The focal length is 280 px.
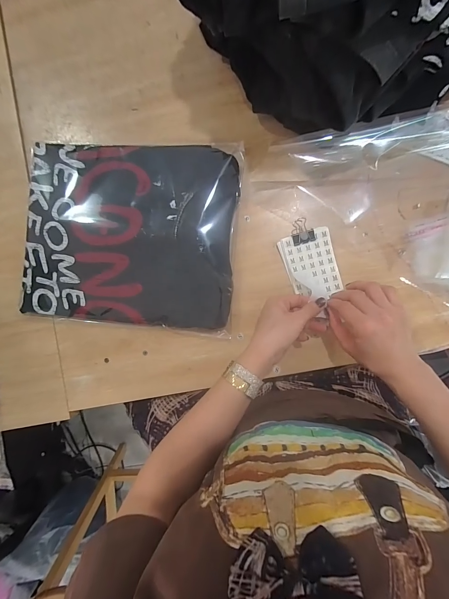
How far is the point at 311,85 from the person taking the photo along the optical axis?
33.5cm

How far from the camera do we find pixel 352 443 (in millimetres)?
262

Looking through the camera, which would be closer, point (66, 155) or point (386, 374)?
point (386, 374)

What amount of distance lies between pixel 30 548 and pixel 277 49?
1.54m

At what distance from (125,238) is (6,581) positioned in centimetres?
130.8

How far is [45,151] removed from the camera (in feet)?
1.49

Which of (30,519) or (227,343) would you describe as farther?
(30,519)

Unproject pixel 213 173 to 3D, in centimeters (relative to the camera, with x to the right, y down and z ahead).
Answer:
(-1.7, -19.0, 42.6)

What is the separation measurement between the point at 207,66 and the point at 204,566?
23.61 inches

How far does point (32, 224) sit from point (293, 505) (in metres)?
0.51

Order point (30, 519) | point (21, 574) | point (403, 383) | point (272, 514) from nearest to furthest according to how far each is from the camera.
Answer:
1. point (272, 514)
2. point (403, 383)
3. point (21, 574)
4. point (30, 519)

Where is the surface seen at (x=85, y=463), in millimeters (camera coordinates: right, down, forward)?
(-641, 755, 1298)

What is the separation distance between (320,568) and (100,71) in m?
0.66

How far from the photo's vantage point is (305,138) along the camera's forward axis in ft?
1.39

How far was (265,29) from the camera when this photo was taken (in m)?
0.33

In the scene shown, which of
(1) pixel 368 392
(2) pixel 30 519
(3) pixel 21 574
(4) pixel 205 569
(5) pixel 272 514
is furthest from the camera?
(2) pixel 30 519

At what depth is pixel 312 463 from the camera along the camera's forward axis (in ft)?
0.80

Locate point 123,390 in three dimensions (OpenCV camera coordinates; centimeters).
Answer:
(-16.4, 14.8, 45.9)

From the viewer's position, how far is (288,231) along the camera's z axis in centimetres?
43.7

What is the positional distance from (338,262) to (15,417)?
58.5cm

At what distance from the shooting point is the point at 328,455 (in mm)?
249

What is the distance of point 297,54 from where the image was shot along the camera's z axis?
1.070 ft

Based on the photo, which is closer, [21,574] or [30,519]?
[21,574]
